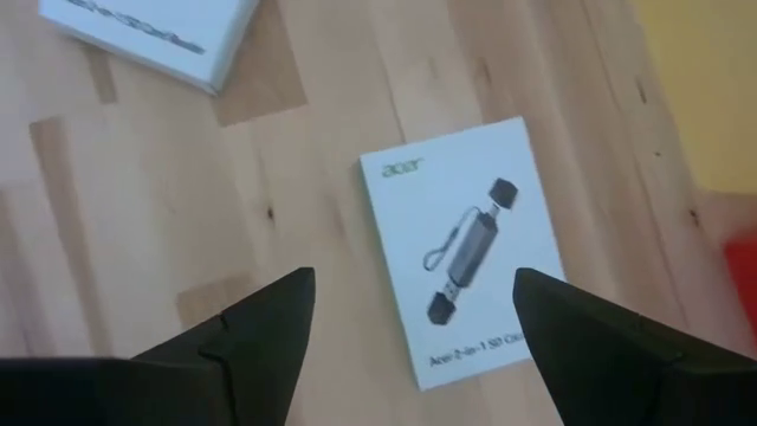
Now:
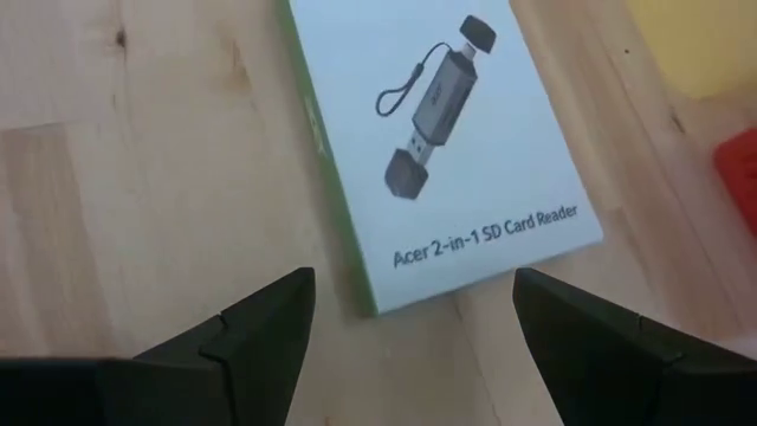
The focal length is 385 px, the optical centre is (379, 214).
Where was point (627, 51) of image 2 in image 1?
[657, 153]
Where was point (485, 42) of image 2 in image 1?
[508, 200]
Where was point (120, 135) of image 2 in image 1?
[277, 277]
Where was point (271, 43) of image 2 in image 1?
[358, 201]
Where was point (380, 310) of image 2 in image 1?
[422, 390]
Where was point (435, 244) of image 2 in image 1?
[457, 352]
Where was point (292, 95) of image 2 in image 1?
[372, 238]
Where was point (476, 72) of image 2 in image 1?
[497, 227]
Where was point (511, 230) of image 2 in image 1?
[509, 340]
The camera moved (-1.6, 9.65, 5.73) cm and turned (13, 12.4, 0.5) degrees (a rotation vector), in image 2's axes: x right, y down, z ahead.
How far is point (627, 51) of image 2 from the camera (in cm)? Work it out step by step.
Match in image 1: (657, 153)
Lens distortion: small
With the camera's turn undone = (657, 153) rotated by (-13, -12.4, -0.5) degrees = (544, 241)
Disparity in y = 241 − 51 = 190 px
Pixels from centre = 241 − 214 = 27 px
Depth = (focal length × move down − pixels from centre × move ahead) ÷ disparity = (385 × 9.65 − 27 × 5.73) ÷ 190 = (3715.25 − 154.71) ÷ 190 = 3560.54 ÷ 190 = 18.7 cm
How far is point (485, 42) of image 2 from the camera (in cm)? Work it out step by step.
Match in image 1: (508, 200)
Lens distortion: small
With the camera's turn undone = (508, 200) rotated by (-13, -12.4, -0.5) degrees = (422, 286)
Disparity in y = 286 − 42 = 244 px
Pixels from centre = 286 − 214 = 72 px
Depth = (focal length × move down − pixels from centre × move ahead) ÷ disparity = (385 × 9.65 − 72 × 5.73) ÷ 244 = (3715.25 − 412.56) ÷ 244 = 3302.69 ÷ 244 = 13.5 cm
